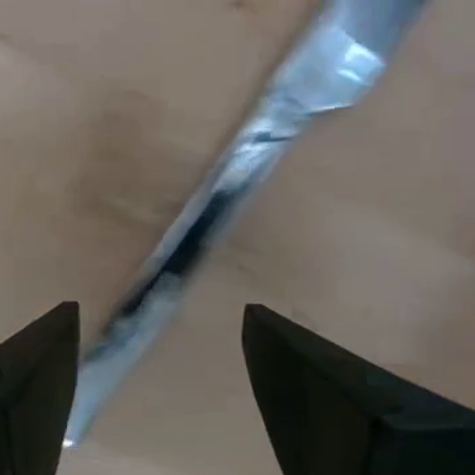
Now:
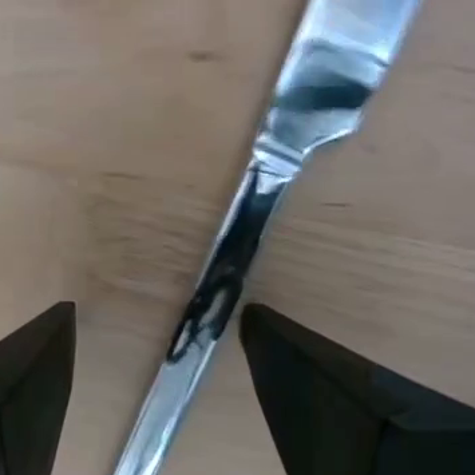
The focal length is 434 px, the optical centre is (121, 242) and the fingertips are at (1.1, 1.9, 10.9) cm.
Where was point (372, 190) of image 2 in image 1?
[353, 163]
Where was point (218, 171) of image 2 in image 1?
[224, 112]
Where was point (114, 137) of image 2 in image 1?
[137, 57]
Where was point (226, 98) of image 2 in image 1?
[247, 46]
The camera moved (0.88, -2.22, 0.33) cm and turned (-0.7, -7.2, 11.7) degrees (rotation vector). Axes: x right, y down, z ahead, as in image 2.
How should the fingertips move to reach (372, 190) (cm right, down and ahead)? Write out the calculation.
Same point in image 1: (353, 163)
Lens distortion: small
With the camera's turn undone = (353, 163) rotated by (0.7, 7.2, -11.7) degrees = (405, 96)
Shift in y = 96 - 190 = -94 px
Pixels from centre = 96 - 242 = -146 px
Depth = (focal length * move down - pixels from centre * move ahead) / shift = (434 * (-2.22) - (-146) * 0.33) / (-94) = (-963.48 - (-48.18)) / (-94) = -915.3 / (-94) = 9.7 cm
Right of the camera = (x - centre x) * depth / focal length = (372 - 121) * 9.7 / 434 = 5.6 cm
Down from the camera = (y - centre y) * depth / focal length = (190 - 242) * 9.7 / 434 = -1.2 cm
From the fingertips = (right, down, depth) - fingertips = (5.6, -1.2, 9.7) - (1.1, 1.9, 10.9) = (4.5, -3.1, -1.2) cm
If I closed now, would that point be between the fingertips? no
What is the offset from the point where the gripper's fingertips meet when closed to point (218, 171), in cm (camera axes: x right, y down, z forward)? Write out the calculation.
Same point in image 1: (224, 112)
Lens distortion: small
With the camera's turn undone = (224, 112) rotated by (0.7, 7.2, -11.7) degrees = (253, 77)
Shift in y = 77 - 171 = -94 px
Pixels from centre = 77 - 242 = -165 px
Depth = (focal length * move down - pixels from centre * move ahead) / shift = (434 * (-2.22) - (-165) * 0.33) / (-94) = (-963.48 - (-54.45)) / (-94) = -909.03 / (-94) = 9.7 cm
Right of the camera = (x - centre x) * depth / focal length = (218 - 121) * 9.7 / 434 = 2.2 cm
Down from the camera = (y - centre y) * depth / focal length = (171 - 242) * 9.7 / 434 = -1.6 cm
From the fingertips = (right, down, depth) - fingertips = (2.2, -1.6, 9.7) - (1.1, 1.9, 10.9) = (1.1, -3.5, -1.2) cm
If I closed now, would that point be between the fingertips? no
